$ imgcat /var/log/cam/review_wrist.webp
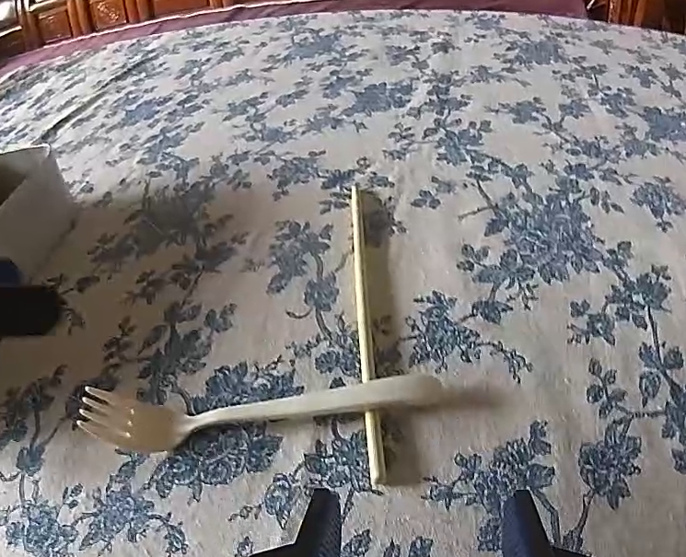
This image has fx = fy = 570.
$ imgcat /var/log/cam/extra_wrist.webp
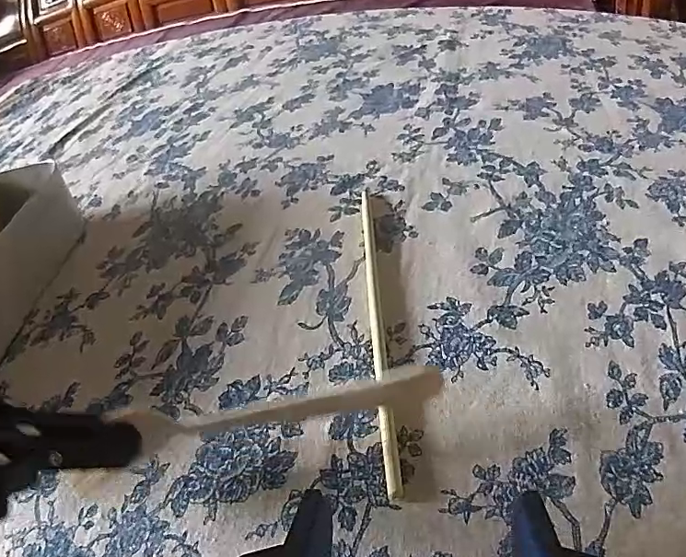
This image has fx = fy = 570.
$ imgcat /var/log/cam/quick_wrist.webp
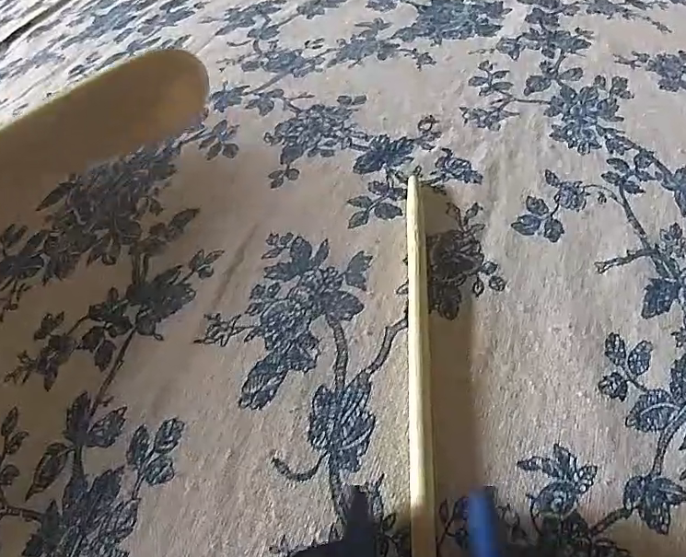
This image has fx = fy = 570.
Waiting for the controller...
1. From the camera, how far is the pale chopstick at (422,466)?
The depth is 5.0 inches.
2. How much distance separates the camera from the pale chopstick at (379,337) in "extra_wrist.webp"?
9.7 inches.
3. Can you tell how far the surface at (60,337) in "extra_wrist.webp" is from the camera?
Looks like 11.8 inches.
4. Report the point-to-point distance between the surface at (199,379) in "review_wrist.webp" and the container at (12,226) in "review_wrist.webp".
approx 7.0 inches
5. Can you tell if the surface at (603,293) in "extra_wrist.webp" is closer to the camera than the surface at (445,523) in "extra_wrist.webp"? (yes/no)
No
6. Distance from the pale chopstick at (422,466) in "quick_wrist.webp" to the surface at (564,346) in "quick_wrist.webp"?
I'd say 2.1 inches.
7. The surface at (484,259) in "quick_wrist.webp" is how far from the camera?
Close to 6.7 inches.
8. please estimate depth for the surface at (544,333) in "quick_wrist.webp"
The surface at (544,333) in "quick_wrist.webp" sits about 5.9 inches away.
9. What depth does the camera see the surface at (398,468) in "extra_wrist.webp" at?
It's about 7.8 inches away.
